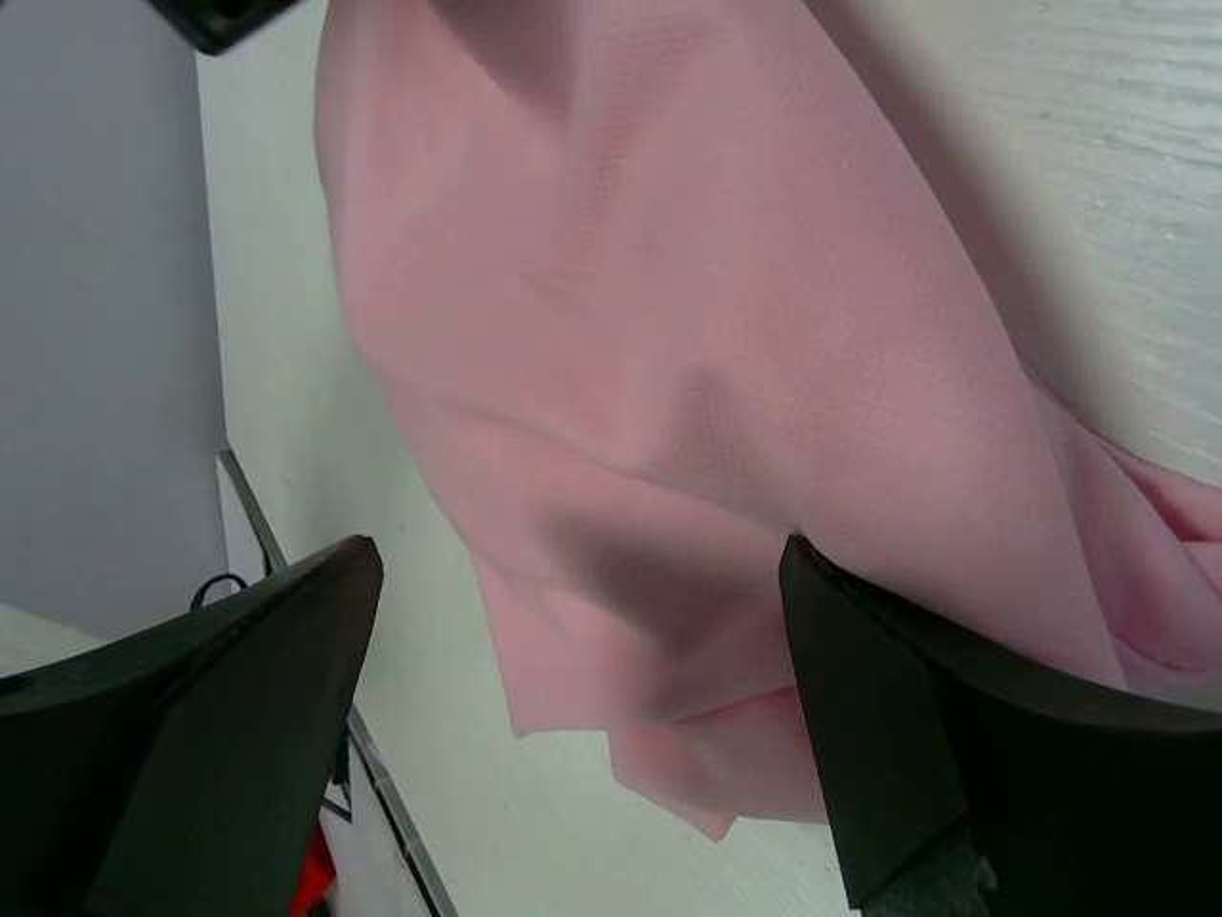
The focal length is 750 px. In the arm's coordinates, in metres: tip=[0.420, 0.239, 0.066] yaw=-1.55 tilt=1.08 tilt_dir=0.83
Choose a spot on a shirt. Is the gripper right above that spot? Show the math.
Shirt: pixel (707, 363)
Spot straight below the gripper: (663, 533)
Offset right in the picture ≈ 0.021 m
Offset up in the picture ≈ 0.039 m
Picture right, in the arm's axes = (cos(yaw), sin(yaw)) = (cos(-1.55), sin(-1.55)) = (0.021, -1.000)
Picture up, in the arm's axes = (-sin(yaw), cos(yaw)) = (1.000, 0.021)
Move = offset right · picture right + offset up · picture up = 0.021 · (0.021, -1.000) + 0.039 · (1.000, 0.021) = (0.039, -0.020) m
New position = tip + move = (0.420, 0.239) + (0.039, -0.020) = (0.459, 0.219) m
Length of the move = √(0.039² + (-0.020)²) = 0.044 m
Lined up (within 0.02 m)? 0.044 ≥ 0.02, so no
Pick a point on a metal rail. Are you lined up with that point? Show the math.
Metal rail: pixel (396, 810)
Spot straight below the gripper: (663, 533)
Offset right in the picture ≈ -0.304 m
Offset up in the picture ≈ -0.281 m
Picture right, in the arm's axes = (cos(yaw), sin(yaw)) = (cos(-1.55), sin(-1.55)) = (0.021, -1.000)
Picture up, in the arm's axes = (-sin(yaw), cos(yaw)) = (1.000, 0.021)
Move = offset right · picture right + offset up · picture up = -0.304 · (0.021, -1.000) + (-0.281) · (1.000, 0.021) = (-0.287, 0.298) m
New position = tip + move = (0.420, 0.239) + (-0.287, 0.298) = (0.133, 0.537) m
Length of the move = √((-0.287)² + 0.298²) = 0.414 m
Lined up (within 0.02 m)? 0.414 ≥ 0.02, so no
